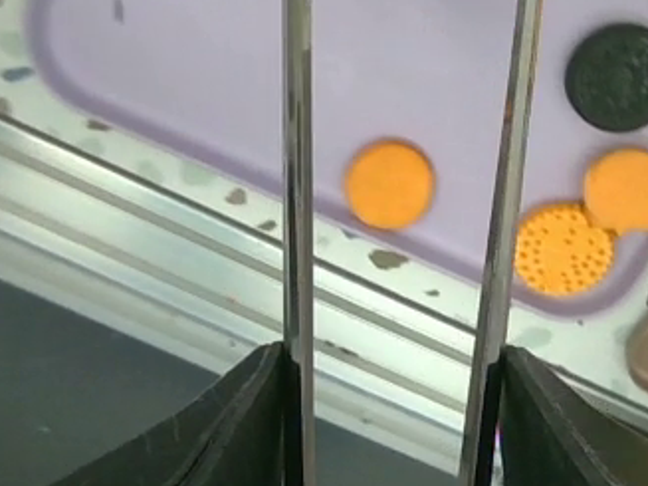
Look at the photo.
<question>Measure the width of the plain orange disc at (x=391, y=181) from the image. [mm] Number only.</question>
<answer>43</answer>
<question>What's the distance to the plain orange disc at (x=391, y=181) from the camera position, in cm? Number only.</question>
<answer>36.4</answer>
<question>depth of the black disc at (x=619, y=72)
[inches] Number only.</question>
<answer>12.8</answer>
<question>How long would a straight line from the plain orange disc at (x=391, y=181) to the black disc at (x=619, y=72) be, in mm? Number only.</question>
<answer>111</answer>
